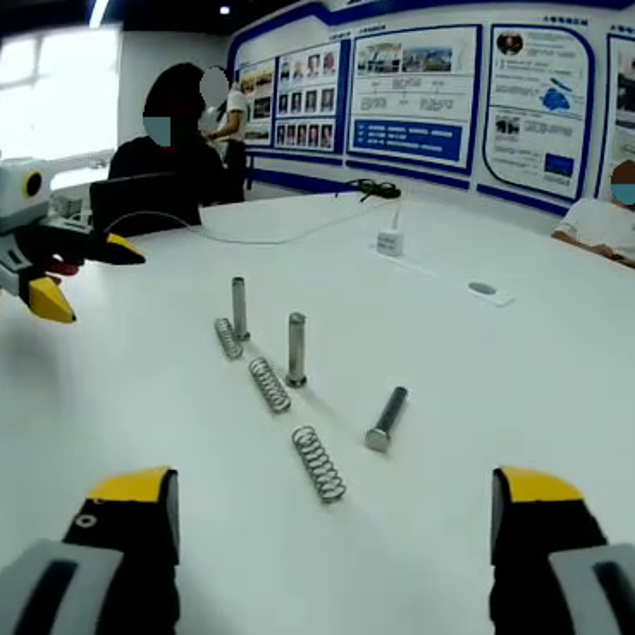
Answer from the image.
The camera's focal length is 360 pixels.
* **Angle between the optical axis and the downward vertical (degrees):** 62
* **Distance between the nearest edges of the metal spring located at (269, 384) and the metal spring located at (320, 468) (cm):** 3
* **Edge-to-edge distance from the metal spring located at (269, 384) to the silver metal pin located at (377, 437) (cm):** 6
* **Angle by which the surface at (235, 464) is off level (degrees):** 0
